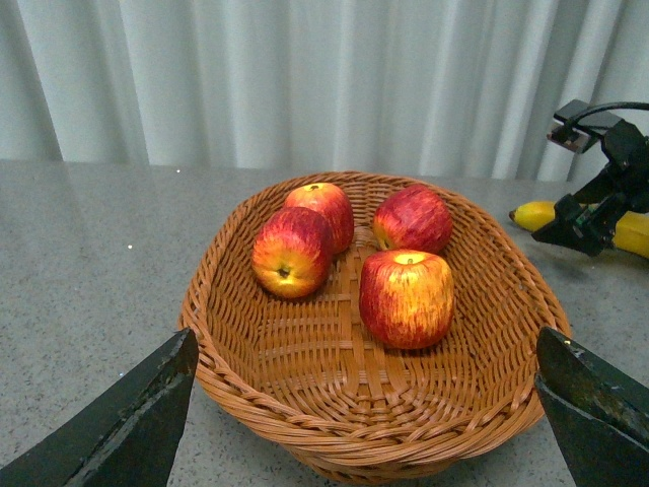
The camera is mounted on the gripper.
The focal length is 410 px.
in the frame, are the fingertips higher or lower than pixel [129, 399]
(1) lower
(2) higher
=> 2
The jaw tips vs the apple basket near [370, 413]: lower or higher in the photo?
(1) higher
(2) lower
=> 1
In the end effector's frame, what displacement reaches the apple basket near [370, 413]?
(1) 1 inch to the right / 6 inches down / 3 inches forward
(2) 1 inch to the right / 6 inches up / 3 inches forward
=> 1
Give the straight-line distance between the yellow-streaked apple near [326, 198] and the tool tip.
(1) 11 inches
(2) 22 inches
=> 1
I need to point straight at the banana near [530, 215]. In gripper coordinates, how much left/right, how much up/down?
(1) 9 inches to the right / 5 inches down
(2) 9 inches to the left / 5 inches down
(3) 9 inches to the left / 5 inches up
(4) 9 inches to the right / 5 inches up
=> 1
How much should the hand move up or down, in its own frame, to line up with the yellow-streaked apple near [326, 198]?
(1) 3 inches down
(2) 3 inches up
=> 1
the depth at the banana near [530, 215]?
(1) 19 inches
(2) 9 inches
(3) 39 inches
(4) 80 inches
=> 1
